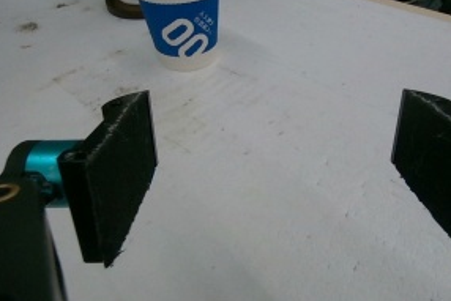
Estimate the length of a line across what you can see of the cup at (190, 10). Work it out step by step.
Physical size ≈ 6.6 cm
Endpoints: (142, 10), (218, 10)
Size in the image = 218 - 142 = 76 px
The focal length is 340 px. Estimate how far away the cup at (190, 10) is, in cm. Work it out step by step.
Depth = focal length × physical size / size in the image = 340 × 6.6 / 76 = 29.5 cm
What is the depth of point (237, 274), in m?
0.179
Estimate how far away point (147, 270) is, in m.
0.182
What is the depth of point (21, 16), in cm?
44.0
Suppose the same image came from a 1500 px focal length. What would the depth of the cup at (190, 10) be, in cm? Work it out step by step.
Depth = focal length × physical size / size in the image = 1500 × 6.6 / 76 = 130.3 cm
